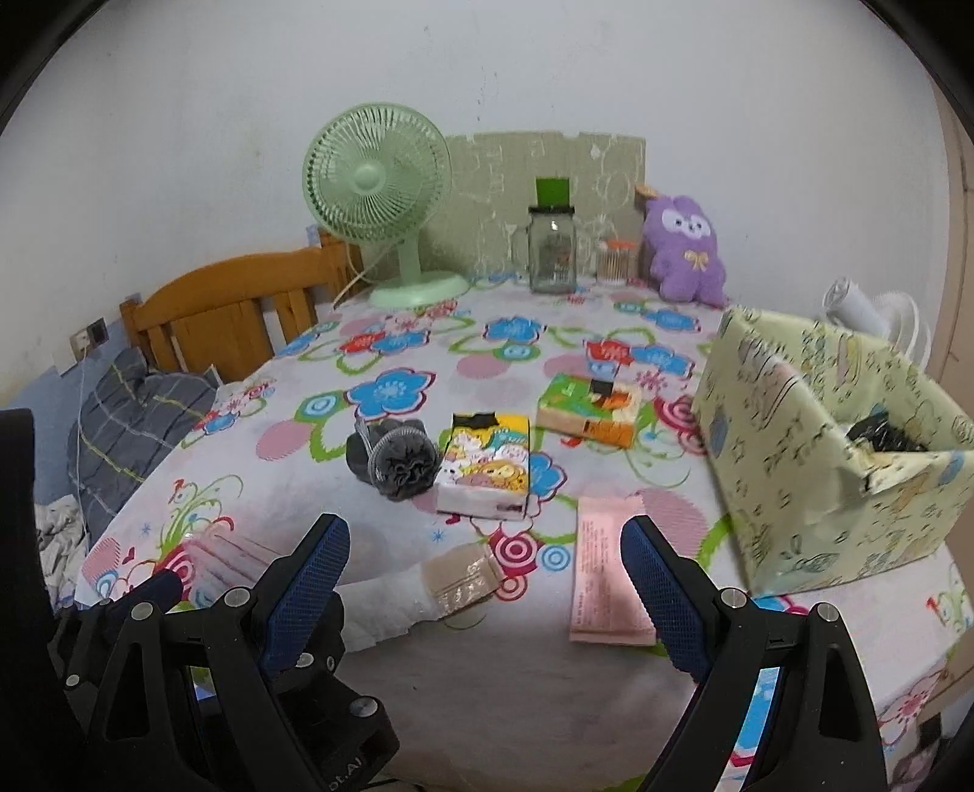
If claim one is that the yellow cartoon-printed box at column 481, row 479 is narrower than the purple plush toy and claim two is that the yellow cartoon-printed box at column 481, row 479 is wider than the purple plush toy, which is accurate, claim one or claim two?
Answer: claim one
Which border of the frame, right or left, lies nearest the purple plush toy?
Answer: right
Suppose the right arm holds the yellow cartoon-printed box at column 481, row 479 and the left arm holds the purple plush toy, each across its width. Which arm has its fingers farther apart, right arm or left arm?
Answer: left arm
